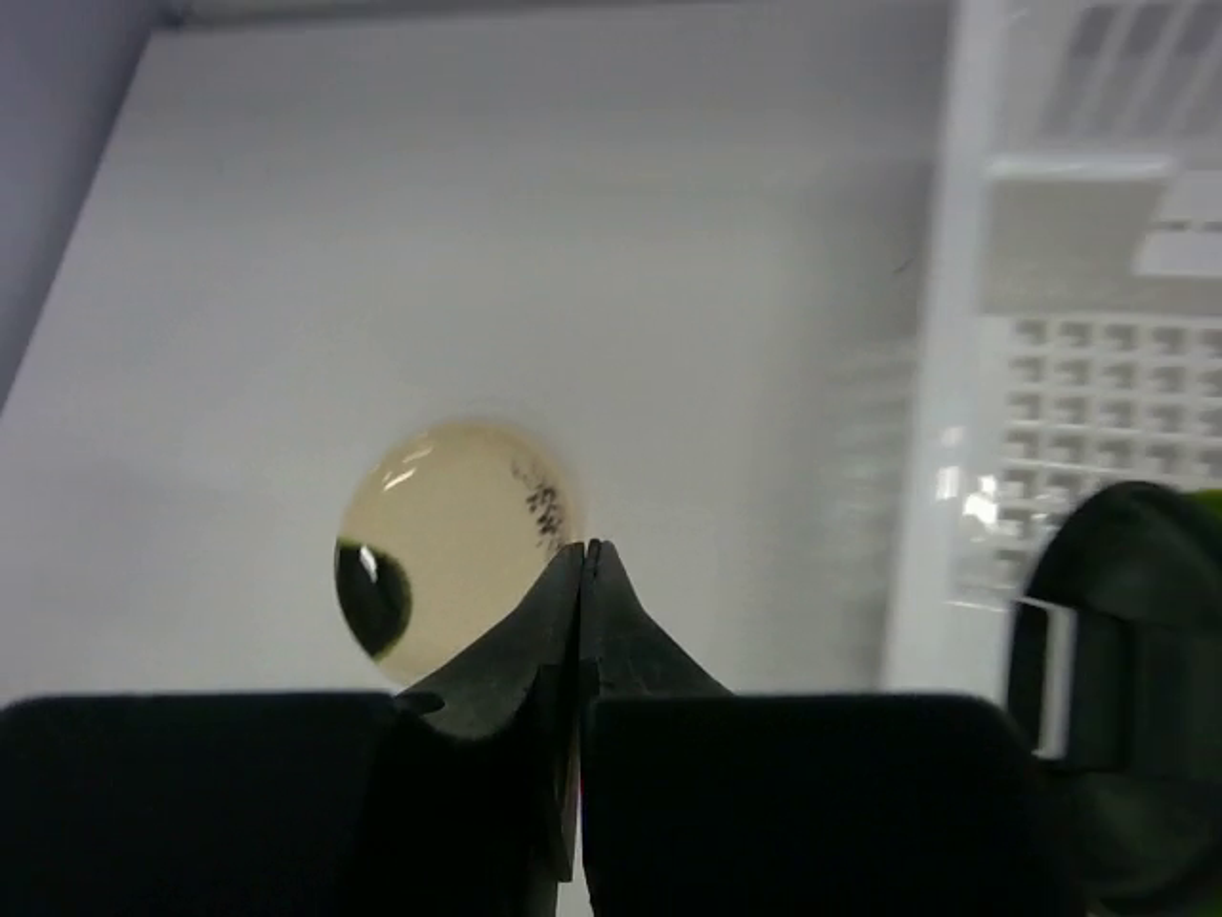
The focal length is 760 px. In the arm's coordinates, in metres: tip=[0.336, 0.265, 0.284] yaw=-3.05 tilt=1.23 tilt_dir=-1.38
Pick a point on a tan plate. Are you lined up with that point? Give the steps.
Tan plate: at (451, 526)
Spot straight below the gripper: (746, 665)
Offset right in the picture ≈ -0.161 m
Offset up in the picture ≈ 0.083 m
Picture right, in the arm's axes = (cos(yaw), sin(yaw)) = (cos(-3.05), sin(-3.05)) = (-0.996, -0.091)
Picture up, in the arm's axes = (-sin(yaw), cos(yaw)) = (0.091, -0.996)
Move = offset right · picture right + offset up · picture up = -0.161 · (-0.996, -0.091) + 0.083 · (0.091, -0.996) = (0.168, -0.068) m
New position = tip + move = (0.336, 0.265) + (0.168, -0.068) = (0.504, 0.197) m
Length of the move = √(0.168² + (-0.068)²) = 0.181 m
Lined up (within 0.02 m)? 0.181 ≥ 0.02, so no
